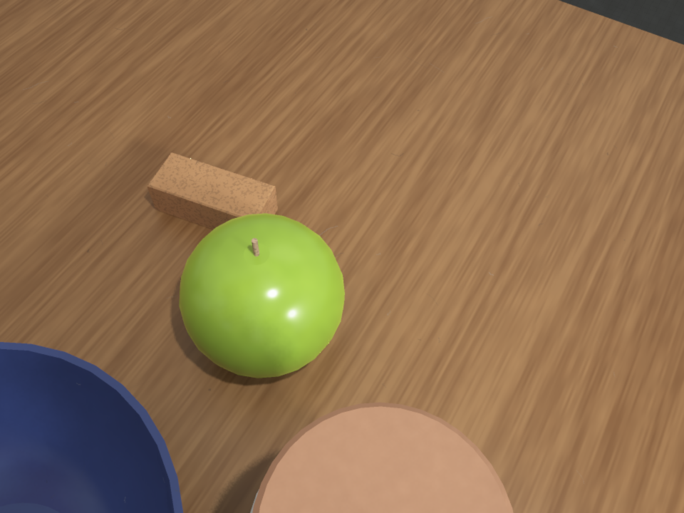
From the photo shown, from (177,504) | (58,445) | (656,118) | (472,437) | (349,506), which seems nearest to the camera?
(349,506)

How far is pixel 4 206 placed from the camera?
1.210 feet

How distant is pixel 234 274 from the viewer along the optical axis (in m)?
0.267

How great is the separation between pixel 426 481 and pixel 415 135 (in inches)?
10.77

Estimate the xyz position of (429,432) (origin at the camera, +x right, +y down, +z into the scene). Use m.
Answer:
(0.025, 0.050, 0.182)

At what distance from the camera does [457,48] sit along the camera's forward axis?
17.92 inches

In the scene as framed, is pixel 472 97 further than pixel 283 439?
Yes

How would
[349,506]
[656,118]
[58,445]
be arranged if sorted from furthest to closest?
[656,118] → [58,445] → [349,506]

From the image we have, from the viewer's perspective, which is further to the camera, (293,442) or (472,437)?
(472,437)

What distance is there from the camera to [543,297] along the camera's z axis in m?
0.345

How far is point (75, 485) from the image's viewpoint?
0.279 m

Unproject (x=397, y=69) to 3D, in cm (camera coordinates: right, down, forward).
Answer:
(3.8, -13.0, 44.1)

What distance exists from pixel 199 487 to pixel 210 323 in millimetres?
79

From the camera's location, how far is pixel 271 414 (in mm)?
306

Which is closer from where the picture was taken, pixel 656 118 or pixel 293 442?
pixel 293 442

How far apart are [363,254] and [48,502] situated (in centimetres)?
19.5

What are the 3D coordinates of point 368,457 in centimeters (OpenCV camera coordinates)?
(0.7, 5.6, 17.7)

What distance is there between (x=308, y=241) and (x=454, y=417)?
11.3 cm

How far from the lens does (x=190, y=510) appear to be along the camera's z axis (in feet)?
0.923

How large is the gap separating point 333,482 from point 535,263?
0.728 ft

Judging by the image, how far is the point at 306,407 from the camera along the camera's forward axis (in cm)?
30.8

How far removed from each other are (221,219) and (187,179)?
0.098 feet

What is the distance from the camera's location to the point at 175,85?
1.401ft
